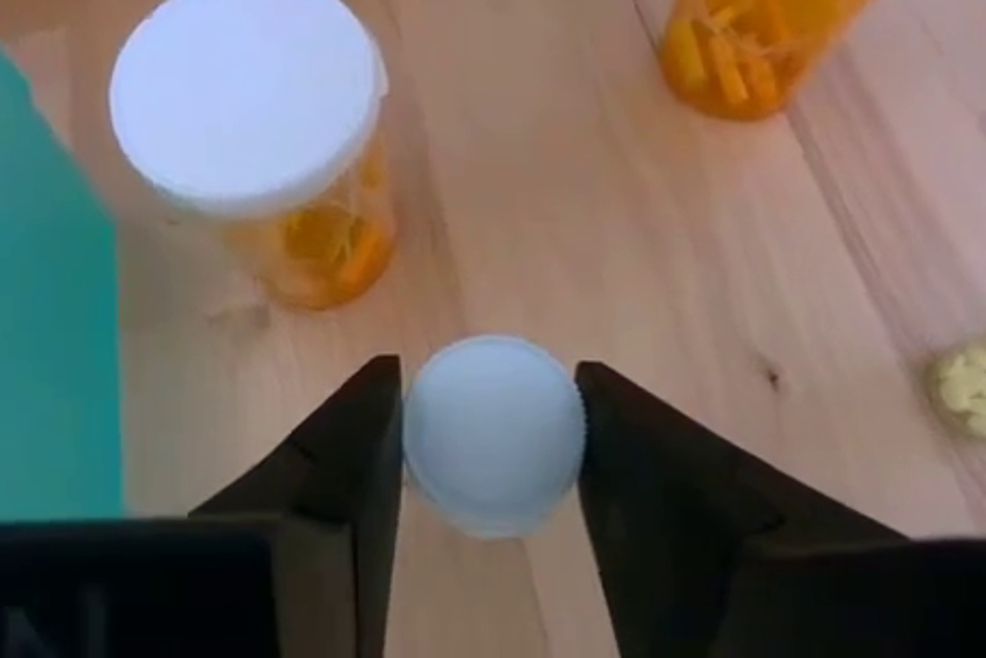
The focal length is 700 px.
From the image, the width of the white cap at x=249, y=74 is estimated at 4cm.
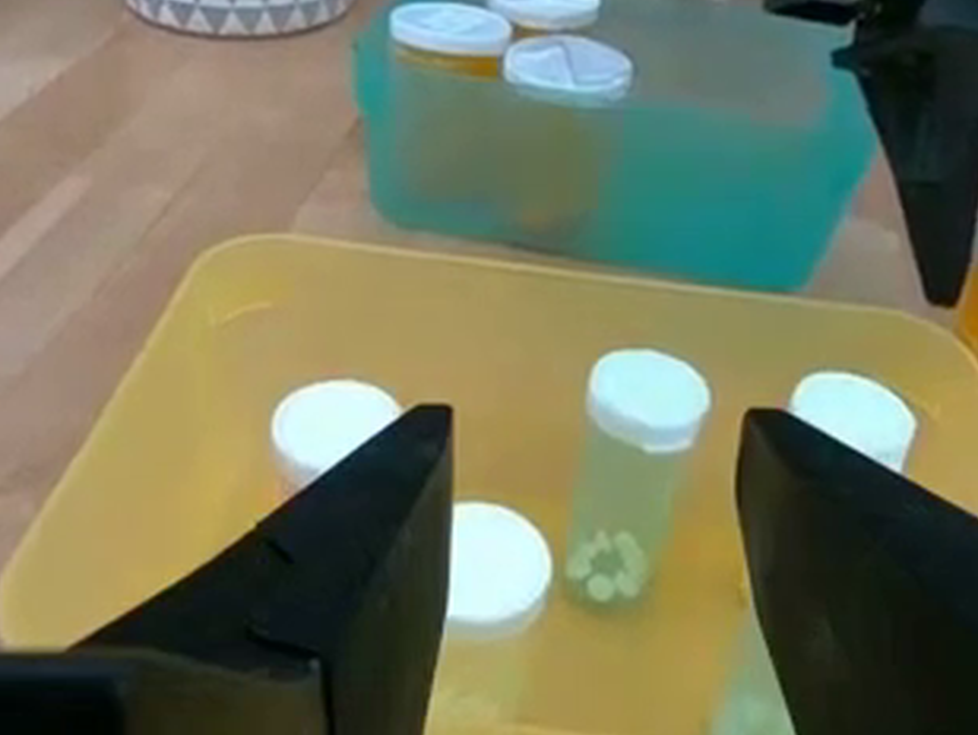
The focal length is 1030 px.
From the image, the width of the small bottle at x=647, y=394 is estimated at 2cm.
